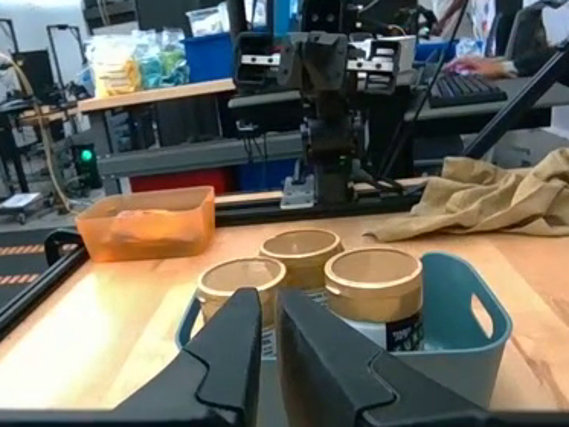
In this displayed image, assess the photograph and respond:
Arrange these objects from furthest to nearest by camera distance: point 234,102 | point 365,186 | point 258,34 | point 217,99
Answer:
point 217,99 → point 234,102 → point 365,186 → point 258,34

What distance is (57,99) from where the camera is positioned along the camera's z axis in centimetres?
478.2

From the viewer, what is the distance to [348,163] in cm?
76.4

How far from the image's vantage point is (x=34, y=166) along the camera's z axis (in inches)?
193.21

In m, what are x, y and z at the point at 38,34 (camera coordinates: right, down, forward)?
(-2.746, -2.012, 5.265)

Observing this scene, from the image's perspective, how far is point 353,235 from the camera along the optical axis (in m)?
0.68

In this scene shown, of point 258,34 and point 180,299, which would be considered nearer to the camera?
point 180,299

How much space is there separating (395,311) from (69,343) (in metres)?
0.34

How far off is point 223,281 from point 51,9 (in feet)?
20.17

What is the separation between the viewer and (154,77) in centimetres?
240.8

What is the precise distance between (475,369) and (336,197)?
501 mm

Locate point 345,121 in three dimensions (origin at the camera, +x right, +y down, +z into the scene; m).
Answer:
(0.083, -0.129, 0.718)

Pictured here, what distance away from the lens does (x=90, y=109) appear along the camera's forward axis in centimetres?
229.5

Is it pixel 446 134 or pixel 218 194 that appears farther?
pixel 218 194

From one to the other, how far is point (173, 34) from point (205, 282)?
8.047ft

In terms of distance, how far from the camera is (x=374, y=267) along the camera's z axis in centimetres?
31.9

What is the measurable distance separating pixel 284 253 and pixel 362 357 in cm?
28.2

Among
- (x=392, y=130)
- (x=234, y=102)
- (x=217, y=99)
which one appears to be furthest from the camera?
(x=217, y=99)

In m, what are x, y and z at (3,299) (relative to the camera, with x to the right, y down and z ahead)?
(-1.568, 0.482, 2.565)

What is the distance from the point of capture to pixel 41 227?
3837 mm

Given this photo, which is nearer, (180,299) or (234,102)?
(180,299)

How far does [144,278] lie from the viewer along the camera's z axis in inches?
24.04

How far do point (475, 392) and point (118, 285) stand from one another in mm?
444
